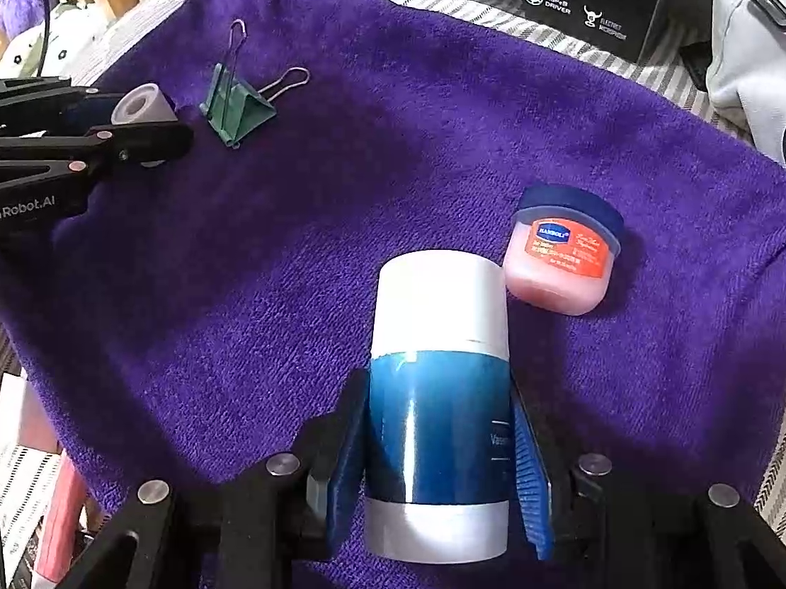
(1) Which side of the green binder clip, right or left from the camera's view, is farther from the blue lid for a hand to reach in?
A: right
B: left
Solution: B
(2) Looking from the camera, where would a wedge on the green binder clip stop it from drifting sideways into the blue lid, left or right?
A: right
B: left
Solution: A
